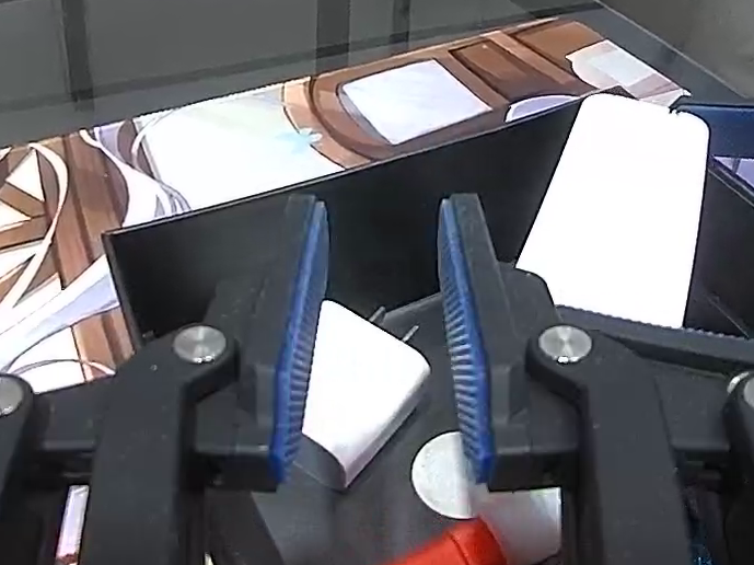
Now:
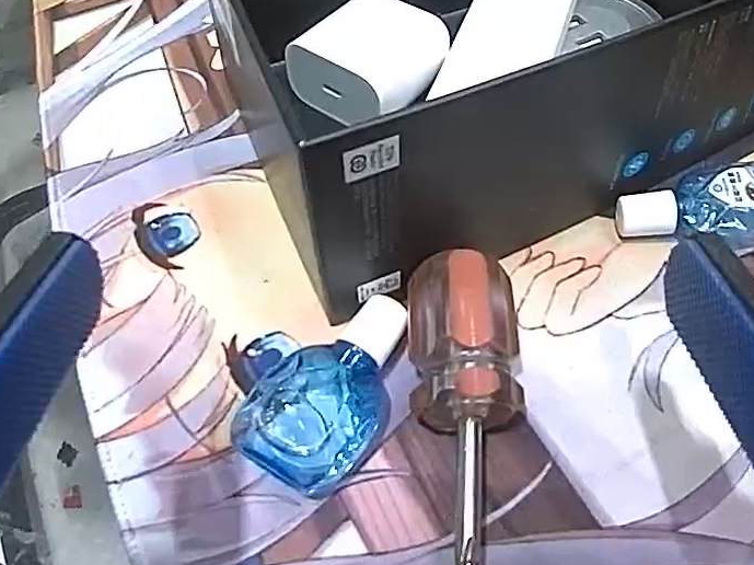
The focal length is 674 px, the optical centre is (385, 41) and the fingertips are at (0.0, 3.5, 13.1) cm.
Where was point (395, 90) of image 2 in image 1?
[356, 443]
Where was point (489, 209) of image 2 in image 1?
out of view
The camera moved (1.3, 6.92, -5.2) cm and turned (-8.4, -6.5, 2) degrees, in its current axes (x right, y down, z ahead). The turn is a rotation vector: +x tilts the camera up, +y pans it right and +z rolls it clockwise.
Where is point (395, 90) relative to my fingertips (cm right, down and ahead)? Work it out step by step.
Same point in image 1: (356, 443)
Lens distortion: too large to triangulate
Depth by eye ≈ 22.2 cm
Right of the camera = (x - centre x) × depth / focal length = (395 - 385) × 22.2 / 674 = 0.3 cm
Down from the camera = (y - centre y) × depth / focal length = (90 - 41) × 22.2 / 674 = 1.6 cm
Offset = (right, down, depth) - fingertips = (0.3, 1.6, 22.2) - (0.0, 3.5, 13.1) = (0.3, -1.9, 9.1) cm
Would the fingertips close on that exact spot? no
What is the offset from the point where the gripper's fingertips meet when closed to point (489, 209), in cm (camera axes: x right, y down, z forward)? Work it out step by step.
Same point in image 1: out of view, so can't triangulate
Depth by eye ≈ 17.2 cm
Right of the camera = (x - centre x) × depth / focal length = (489 - 385) × 17.2 / 674 = 2.7 cm
Down from the camera = (y - centre y) × depth / focal length = (209 - 41) × 17.2 / 674 = 4.3 cm
Offset = (right, down, depth) - fingertips = (2.7, 4.3, 17.2) - (0.0, 3.5, 13.1) = (2.7, 0.8, 4.1) cm
Would the fingertips close on that exact spot? no
